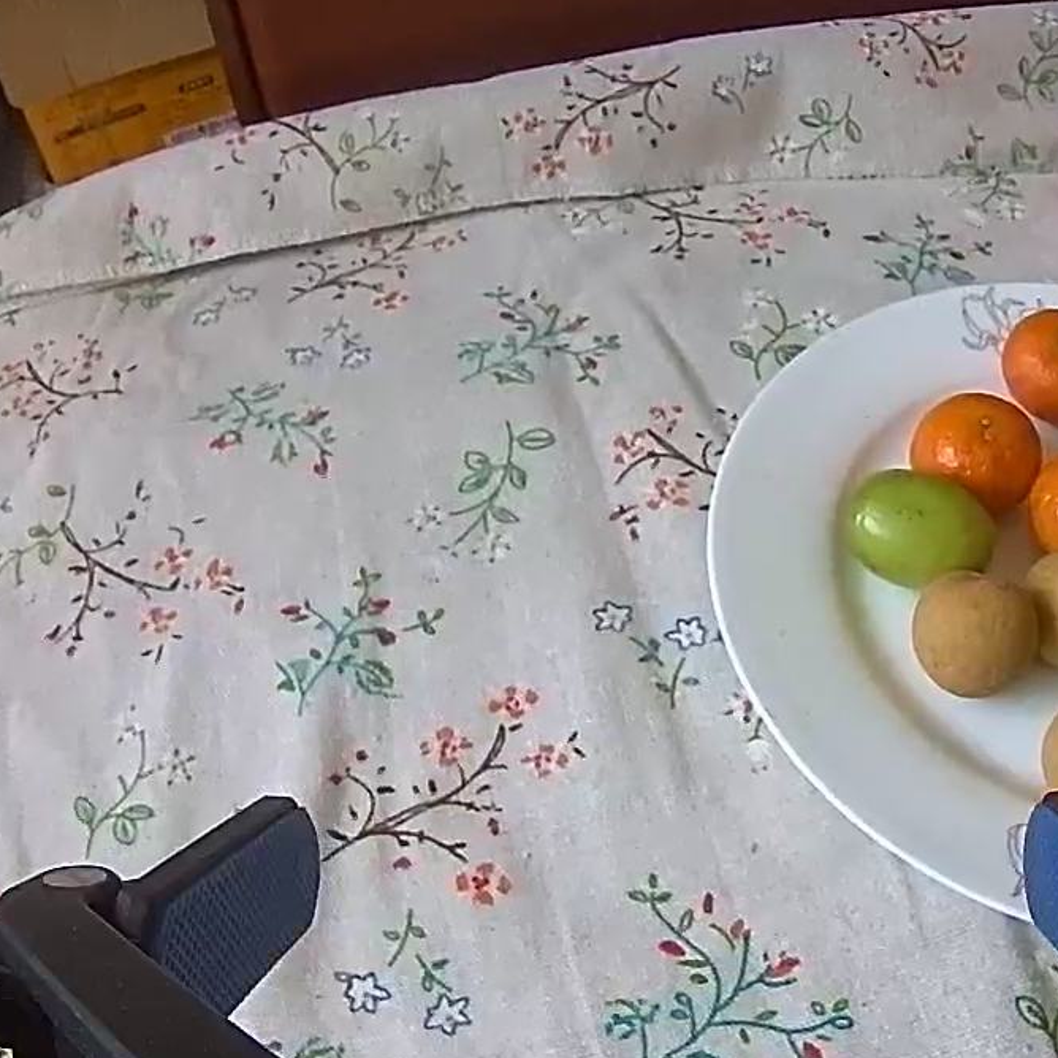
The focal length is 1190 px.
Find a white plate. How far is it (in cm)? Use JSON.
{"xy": [941, 776], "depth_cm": 25.0}
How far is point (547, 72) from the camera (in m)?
0.40
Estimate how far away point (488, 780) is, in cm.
27.0
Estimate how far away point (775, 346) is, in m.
0.35
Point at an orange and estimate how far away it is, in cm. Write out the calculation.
Pixel: (976, 441)
Endpoints: (924, 414), (1034, 477)
Span in pixels = √((1034 - 924)² + (477 - 414)²) = 127 px
Physical span ≈ 3.2 cm
Distance from the camera = focal length · physical span / span in pixels = 1190 · 3.2 / 127 = 30.0 cm
